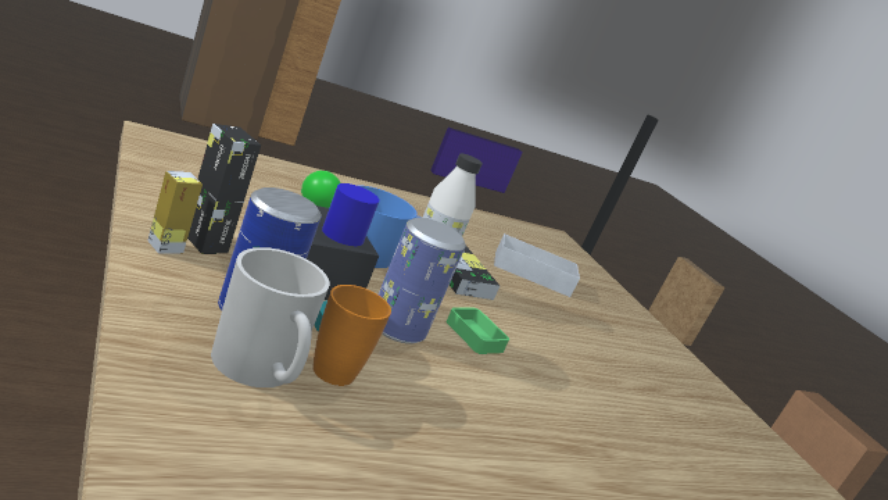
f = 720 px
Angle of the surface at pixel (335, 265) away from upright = 0 degrees
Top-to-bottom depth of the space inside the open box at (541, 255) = 3.2 centimetres
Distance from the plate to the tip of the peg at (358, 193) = 5.2 centimetres
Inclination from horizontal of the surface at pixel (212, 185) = 89 degrees
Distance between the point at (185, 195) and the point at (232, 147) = 6.6 centimetres
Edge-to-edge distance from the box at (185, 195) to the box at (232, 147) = 1.9 centimetres
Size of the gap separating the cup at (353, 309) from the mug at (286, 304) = 0.8 centimetres
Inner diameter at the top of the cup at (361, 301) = 5.2 centimetres
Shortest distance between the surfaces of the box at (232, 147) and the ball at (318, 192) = 18.5 centimetres
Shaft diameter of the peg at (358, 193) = 4.8 centimetres
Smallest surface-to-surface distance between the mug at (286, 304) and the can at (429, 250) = 12.2 centimetres
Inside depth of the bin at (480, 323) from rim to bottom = 1.5 centimetres
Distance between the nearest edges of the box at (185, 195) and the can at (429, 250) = 20.6 centimetres
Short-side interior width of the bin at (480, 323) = 4.0 centimetres
